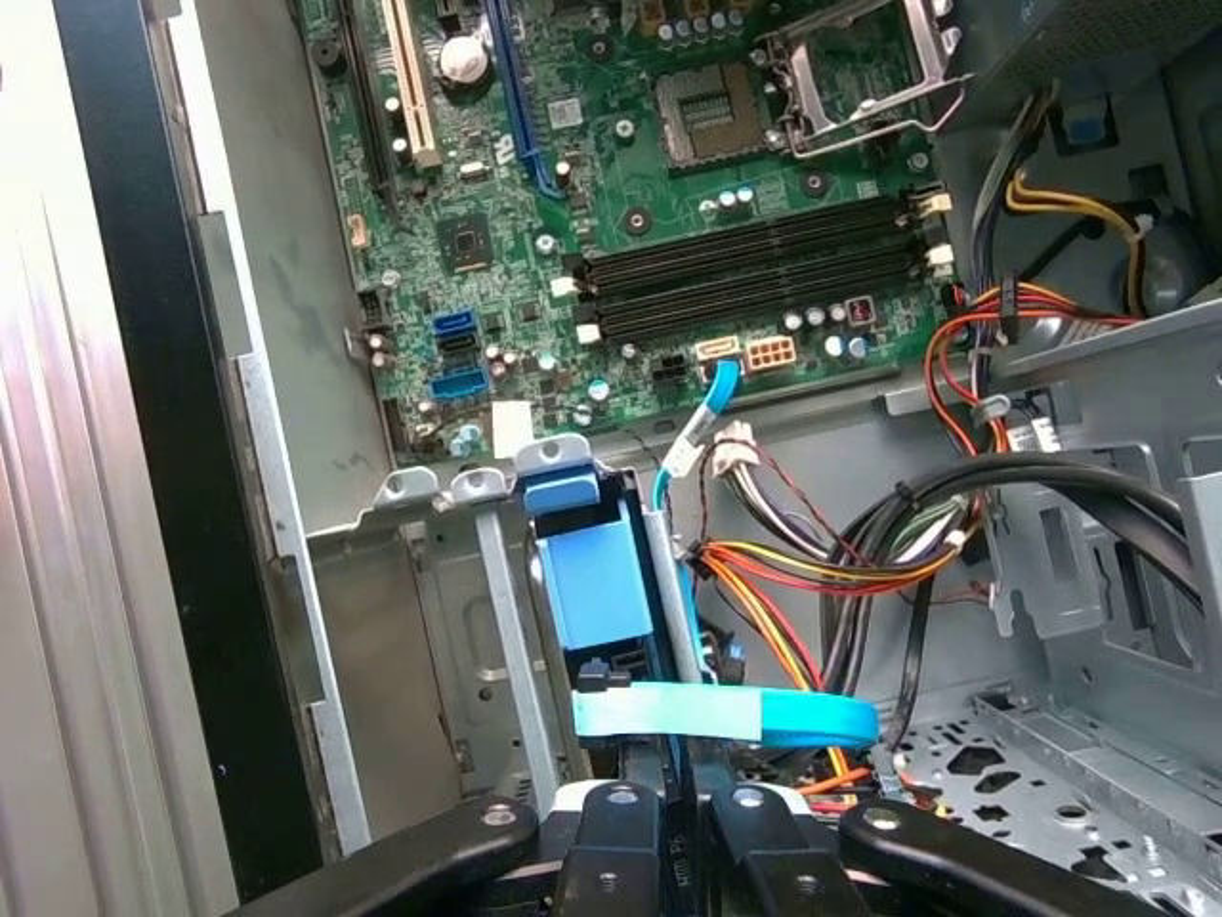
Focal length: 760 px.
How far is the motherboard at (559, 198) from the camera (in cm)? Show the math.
Physical size ~ 24.3 cm
Edges: (347, 238), (922, 131)
Size in pixels = sqrt((922 - 347)**2 + (238 - 131)**2) = 585 px
Depth = focal length * physical size / size in pixels = 760 * 24.3 / 585 = 31.6 cm
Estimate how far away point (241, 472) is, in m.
0.158
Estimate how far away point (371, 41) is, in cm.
31.7
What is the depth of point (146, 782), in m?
0.333
